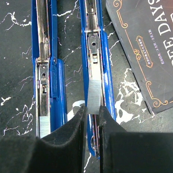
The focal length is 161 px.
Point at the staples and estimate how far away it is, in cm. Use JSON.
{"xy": [94, 94], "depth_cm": 14.6}
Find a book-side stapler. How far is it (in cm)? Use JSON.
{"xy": [94, 44], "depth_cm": 17.2}
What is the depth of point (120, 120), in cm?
19.6
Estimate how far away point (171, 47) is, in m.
0.184
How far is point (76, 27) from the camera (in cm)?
20.0
